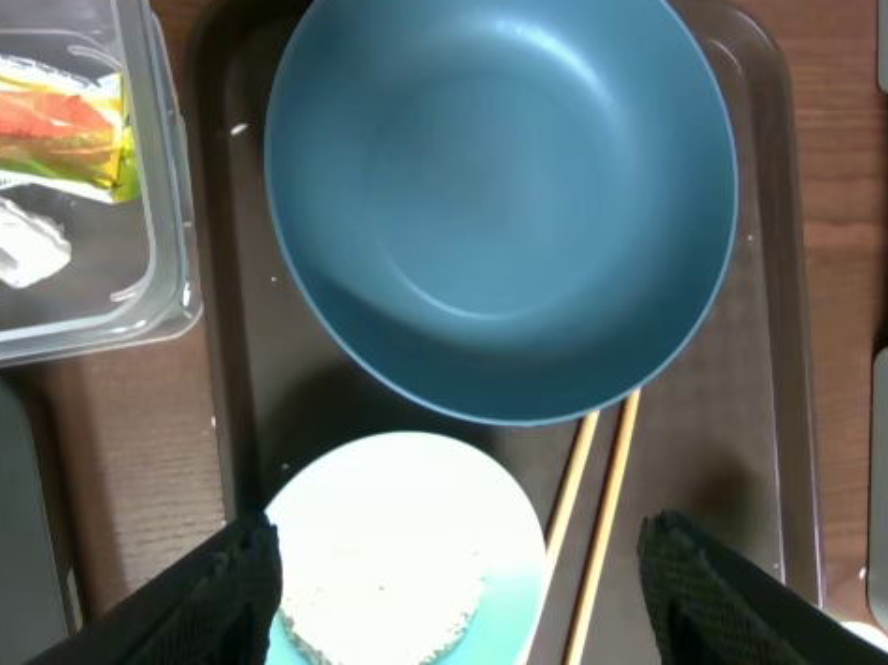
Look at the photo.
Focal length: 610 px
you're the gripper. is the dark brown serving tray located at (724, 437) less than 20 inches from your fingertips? Yes.
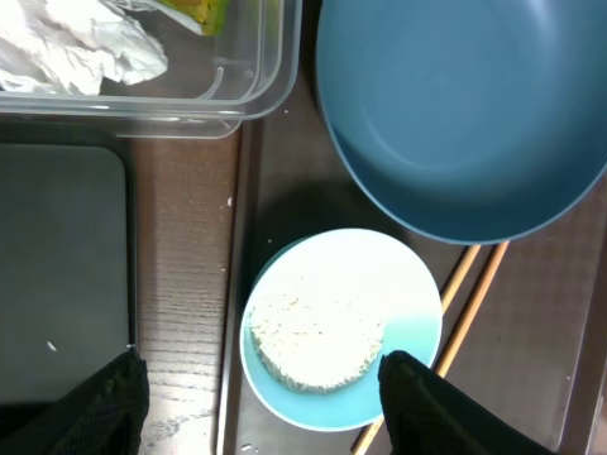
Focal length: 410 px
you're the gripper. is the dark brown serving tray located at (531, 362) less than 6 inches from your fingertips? No.
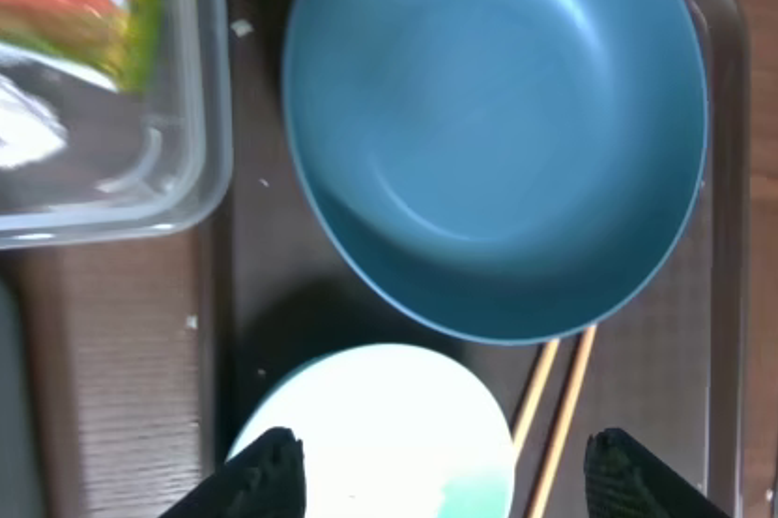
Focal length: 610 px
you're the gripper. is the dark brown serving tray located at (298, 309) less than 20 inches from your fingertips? Yes.
